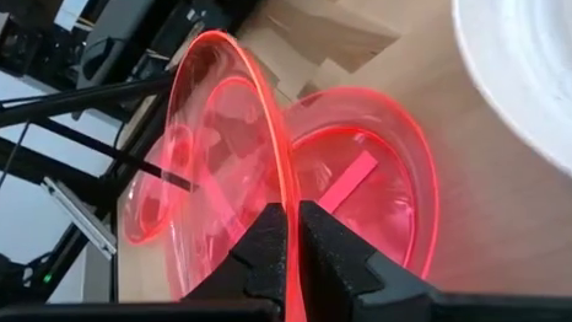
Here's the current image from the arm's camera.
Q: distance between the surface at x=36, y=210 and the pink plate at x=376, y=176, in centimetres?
299.0 centimetres.
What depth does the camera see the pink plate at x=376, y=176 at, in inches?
7.8 inches.
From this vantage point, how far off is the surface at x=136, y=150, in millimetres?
581 millimetres.
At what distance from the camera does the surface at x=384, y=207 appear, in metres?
0.187 metres.
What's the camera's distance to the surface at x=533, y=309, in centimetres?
3.7 centimetres.
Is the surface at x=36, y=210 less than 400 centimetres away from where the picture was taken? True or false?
True.
